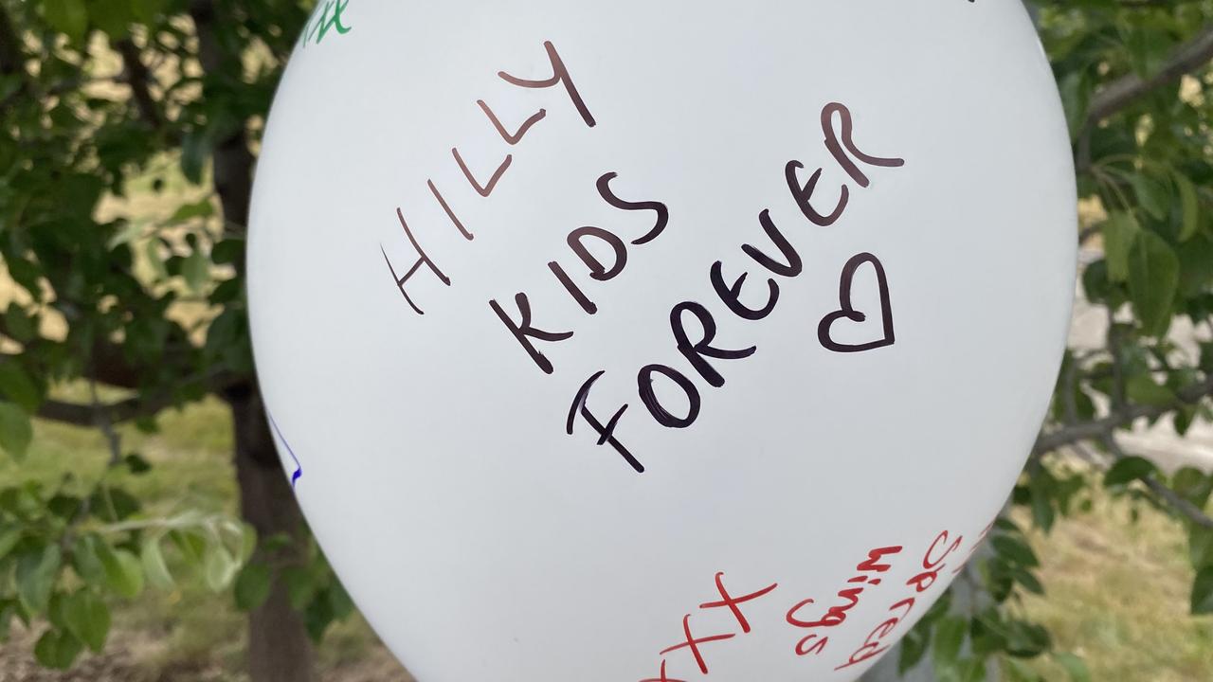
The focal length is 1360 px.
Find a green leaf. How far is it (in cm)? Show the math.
Position in the image: (1152, 281)
Edge pixels: (1150, 232), (1156, 335)
Apparent size = √((1156 - 1150)² + (335 - 232)²) = 103 px
True size ≈ 5.5 cm
Depth = focal length × true size / apparent size = 1360 × 5.5 / 103 = 72.6 cm
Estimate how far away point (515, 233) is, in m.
0.52
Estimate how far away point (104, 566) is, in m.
0.67
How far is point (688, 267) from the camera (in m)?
0.51
